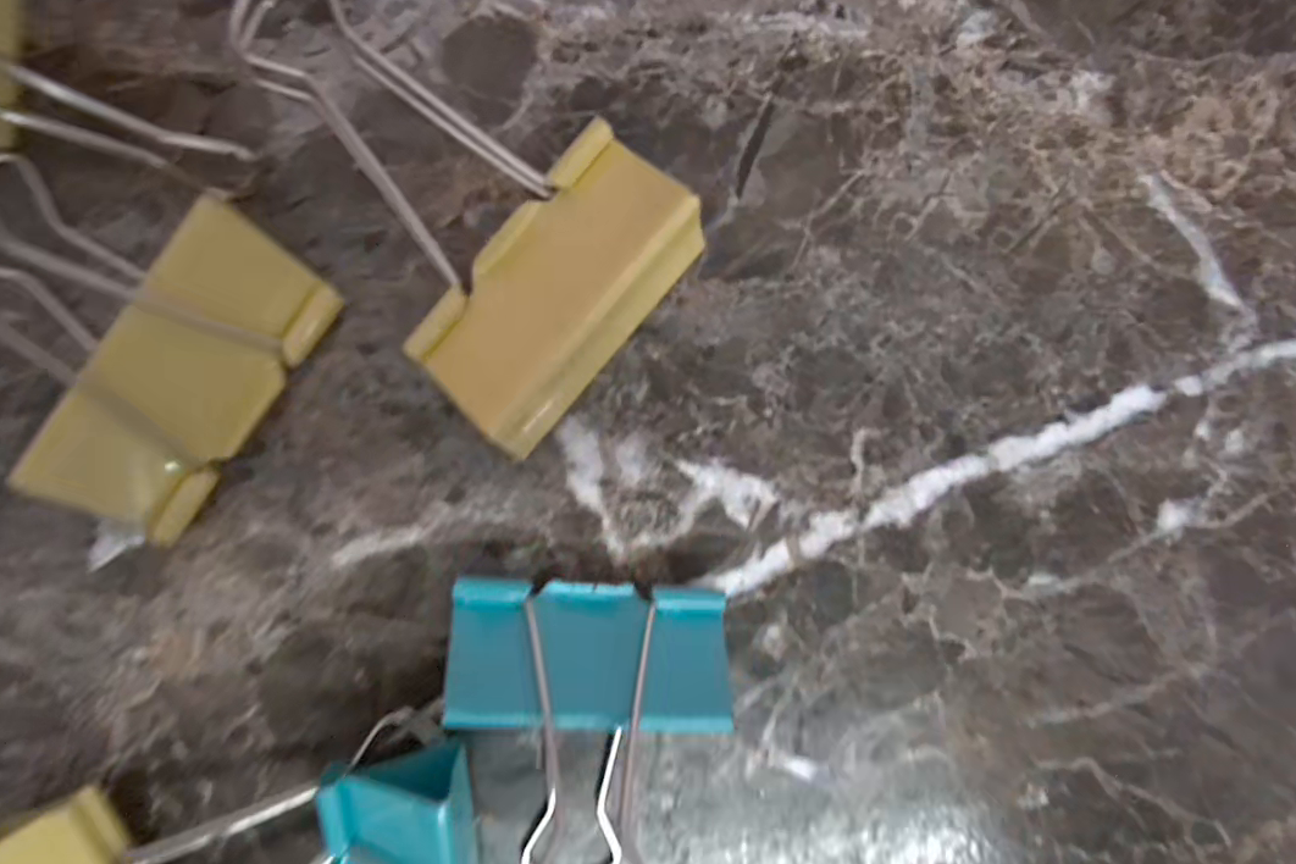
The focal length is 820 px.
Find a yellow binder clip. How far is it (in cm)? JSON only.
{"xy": [594, 248], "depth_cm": 13.9}
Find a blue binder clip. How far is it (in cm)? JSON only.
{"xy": [563, 654], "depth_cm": 14.7}
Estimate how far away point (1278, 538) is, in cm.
17.8
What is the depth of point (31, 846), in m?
0.136
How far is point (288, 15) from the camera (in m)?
0.139
